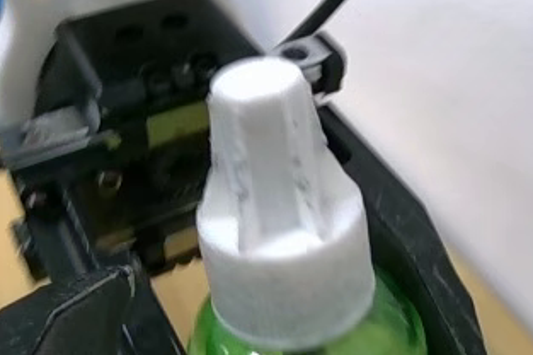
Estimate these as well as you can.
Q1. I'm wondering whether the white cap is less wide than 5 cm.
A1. Yes.

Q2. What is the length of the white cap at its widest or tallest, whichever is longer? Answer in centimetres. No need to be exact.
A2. 4

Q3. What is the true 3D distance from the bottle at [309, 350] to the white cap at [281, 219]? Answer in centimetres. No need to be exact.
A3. 2

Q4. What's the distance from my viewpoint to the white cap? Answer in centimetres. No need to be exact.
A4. 10

